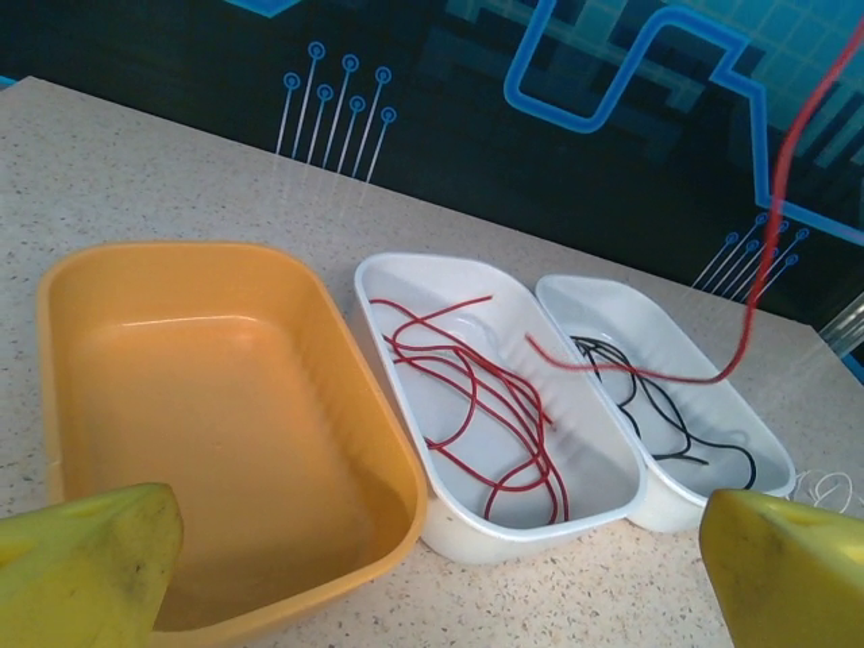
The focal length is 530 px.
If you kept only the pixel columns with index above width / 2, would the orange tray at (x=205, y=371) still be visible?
no
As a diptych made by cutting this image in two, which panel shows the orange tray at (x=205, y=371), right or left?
left
